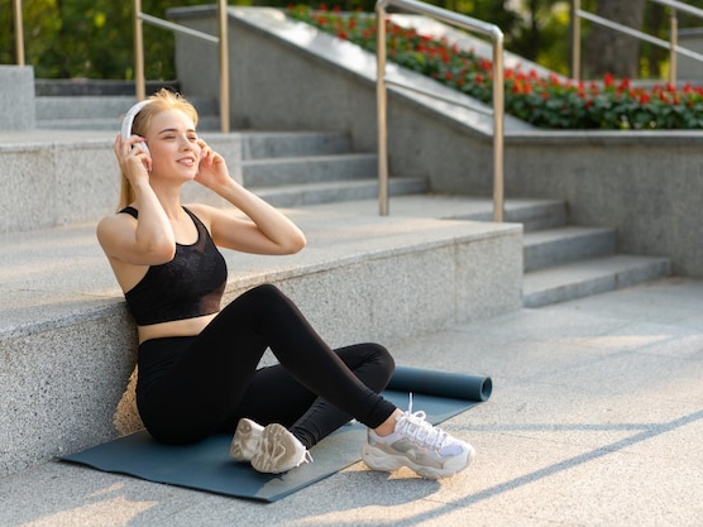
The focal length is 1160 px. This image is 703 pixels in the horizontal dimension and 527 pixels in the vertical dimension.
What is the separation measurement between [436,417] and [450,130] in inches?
198

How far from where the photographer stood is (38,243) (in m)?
5.36

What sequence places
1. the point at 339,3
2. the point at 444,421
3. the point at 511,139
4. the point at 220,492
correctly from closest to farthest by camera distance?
the point at 220,492, the point at 444,421, the point at 511,139, the point at 339,3

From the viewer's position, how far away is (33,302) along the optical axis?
385cm

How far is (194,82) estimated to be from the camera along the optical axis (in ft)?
32.7

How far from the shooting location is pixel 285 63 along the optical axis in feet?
32.3

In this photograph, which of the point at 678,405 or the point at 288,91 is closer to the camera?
the point at 678,405

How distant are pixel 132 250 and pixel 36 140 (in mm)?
2609

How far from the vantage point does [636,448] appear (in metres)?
3.80

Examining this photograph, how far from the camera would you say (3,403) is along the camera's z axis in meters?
3.45

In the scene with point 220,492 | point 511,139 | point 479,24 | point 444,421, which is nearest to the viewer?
point 220,492

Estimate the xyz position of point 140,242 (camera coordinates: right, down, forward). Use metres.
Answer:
(-0.64, -0.07, 3.53)

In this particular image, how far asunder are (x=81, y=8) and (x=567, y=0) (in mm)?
15381

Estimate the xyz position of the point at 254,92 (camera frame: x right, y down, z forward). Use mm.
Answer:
(-835, -1474, 9996)

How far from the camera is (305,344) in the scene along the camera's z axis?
3385mm

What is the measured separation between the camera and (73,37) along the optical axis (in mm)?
8786

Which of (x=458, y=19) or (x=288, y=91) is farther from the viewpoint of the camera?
(x=288, y=91)

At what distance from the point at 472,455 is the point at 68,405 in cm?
129

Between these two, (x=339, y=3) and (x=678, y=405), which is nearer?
(x=678, y=405)

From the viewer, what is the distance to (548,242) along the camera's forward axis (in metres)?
7.69

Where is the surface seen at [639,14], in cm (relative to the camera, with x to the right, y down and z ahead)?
(315, -273, 1261)

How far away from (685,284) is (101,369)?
502 centimetres

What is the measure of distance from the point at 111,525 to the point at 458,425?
1448 mm
